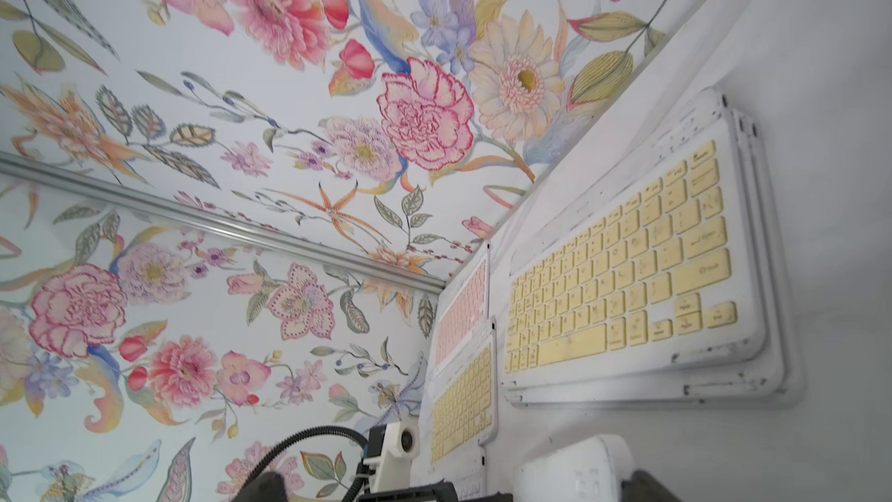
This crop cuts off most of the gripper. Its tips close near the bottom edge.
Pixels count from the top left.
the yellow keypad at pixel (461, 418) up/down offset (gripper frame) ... down: 11 in
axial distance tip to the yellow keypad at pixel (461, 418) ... 12 in
